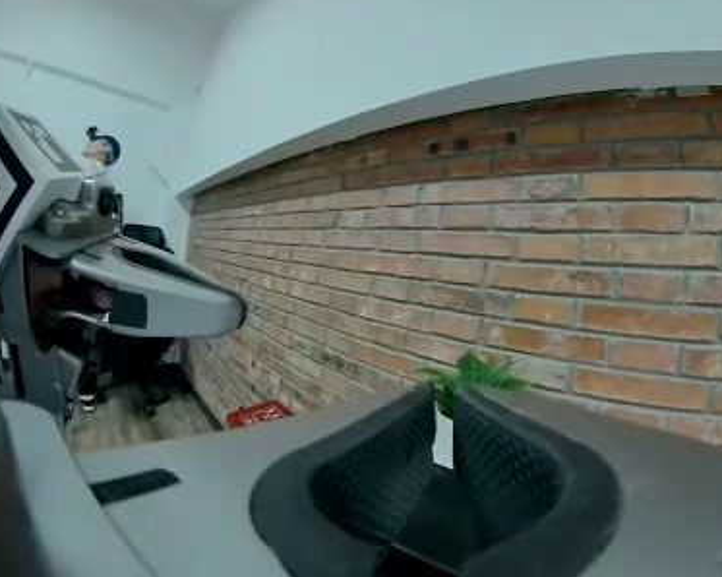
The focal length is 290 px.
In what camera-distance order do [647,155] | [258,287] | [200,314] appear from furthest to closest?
[258,287] > [647,155] > [200,314]

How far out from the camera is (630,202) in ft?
1.13

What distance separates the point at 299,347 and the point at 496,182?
825 millimetres

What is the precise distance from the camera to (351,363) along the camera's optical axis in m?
0.85

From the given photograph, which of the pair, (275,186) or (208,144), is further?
(208,144)

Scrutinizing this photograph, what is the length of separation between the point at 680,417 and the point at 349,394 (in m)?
0.78

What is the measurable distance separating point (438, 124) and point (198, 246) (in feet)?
6.42

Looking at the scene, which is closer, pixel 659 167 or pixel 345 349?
pixel 659 167

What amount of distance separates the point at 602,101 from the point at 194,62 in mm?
3244

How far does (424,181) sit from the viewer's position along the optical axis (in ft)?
2.18

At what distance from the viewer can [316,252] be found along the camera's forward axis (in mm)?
977

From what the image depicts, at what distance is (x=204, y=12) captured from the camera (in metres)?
2.10

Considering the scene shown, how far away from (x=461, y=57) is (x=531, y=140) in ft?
0.74

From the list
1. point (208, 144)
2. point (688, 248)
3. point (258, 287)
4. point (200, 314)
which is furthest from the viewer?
point (208, 144)

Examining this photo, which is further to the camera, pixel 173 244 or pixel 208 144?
pixel 173 244

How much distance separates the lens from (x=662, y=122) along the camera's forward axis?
11.02 inches

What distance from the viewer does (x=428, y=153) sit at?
65.7 cm

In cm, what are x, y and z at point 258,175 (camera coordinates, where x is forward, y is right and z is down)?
(136.7, -51.6, -52.6)

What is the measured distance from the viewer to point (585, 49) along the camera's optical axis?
26.7cm

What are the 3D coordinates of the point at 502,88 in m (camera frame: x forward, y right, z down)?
(0.416, 0.248, -0.373)

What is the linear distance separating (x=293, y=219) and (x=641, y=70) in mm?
1104

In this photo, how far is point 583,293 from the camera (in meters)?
0.41

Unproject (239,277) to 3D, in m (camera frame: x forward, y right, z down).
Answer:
(1.446, -0.593, -0.040)
